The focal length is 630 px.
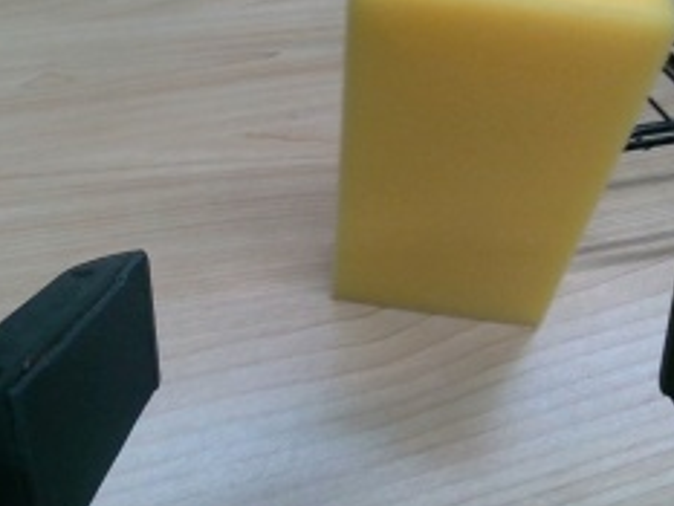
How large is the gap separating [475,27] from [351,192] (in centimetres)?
5.8

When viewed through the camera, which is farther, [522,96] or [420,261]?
[420,261]

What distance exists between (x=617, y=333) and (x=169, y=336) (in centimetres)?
14.7

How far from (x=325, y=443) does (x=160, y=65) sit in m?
0.197

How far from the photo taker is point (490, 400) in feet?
0.623

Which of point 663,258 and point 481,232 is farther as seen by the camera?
point 663,258

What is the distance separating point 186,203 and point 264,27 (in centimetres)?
12.7

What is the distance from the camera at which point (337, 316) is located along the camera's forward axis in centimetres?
20.7

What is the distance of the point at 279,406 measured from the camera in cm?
18.6

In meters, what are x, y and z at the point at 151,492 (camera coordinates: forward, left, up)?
(0.169, 0.049, -0.064)

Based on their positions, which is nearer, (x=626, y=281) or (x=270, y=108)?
(x=626, y=281)

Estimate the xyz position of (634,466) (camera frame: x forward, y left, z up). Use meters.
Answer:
(0.178, -0.085, -0.061)

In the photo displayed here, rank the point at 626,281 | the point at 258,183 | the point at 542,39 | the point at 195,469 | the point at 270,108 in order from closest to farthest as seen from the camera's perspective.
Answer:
the point at 542,39 < the point at 195,469 < the point at 626,281 < the point at 258,183 < the point at 270,108

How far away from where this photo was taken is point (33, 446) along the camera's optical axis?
0.209 ft

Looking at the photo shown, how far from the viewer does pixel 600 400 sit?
191 millimetres

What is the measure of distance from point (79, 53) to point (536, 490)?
266 mm

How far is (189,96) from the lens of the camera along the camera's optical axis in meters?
0.277

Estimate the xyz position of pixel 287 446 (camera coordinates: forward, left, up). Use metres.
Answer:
(0.178, 0.014, -0.055)

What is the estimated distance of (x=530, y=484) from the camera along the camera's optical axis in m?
0.174

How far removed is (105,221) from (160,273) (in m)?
0.033

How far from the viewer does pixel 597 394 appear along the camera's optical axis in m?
0.192

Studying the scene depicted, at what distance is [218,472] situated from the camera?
173 millimetres

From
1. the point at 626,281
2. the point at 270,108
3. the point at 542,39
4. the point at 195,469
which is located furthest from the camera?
the point at 270,108
